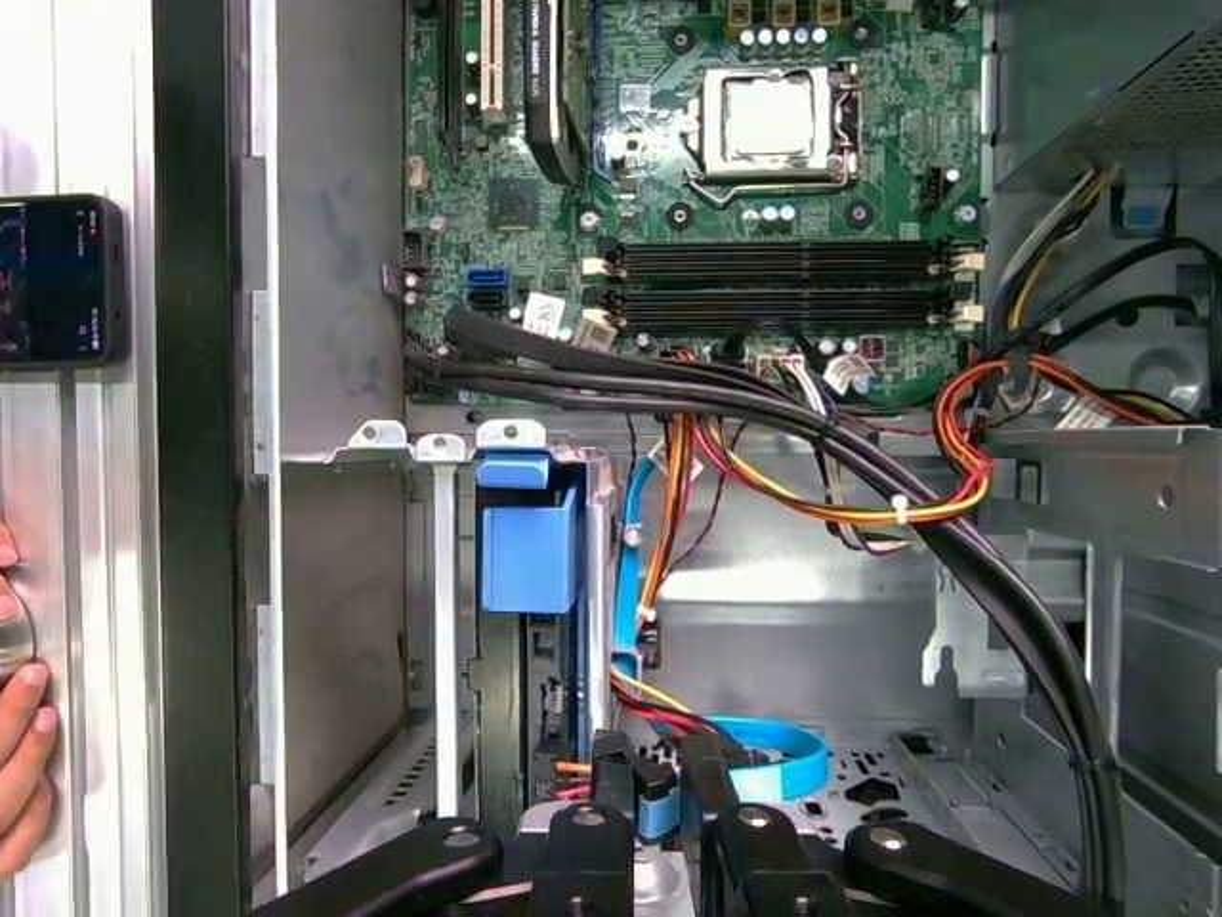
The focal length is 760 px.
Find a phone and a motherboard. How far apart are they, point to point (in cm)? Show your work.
Phone: pixel (62, 239), depth ≈ 35.0 cm
Motherboard: pixel (718, 180), depth ≈ 32.0 cm
Gap across the image ≈ 30.3 cm
Depth gap = 35.0 − 32.0 = 3.0 cm
Straight-line distance = √(gap across the image² + depth gap²) = √(30.3² + 3.0²) = 30.4 cm
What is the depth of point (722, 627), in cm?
34.4
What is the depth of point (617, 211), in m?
0.33
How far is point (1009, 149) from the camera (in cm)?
31.1
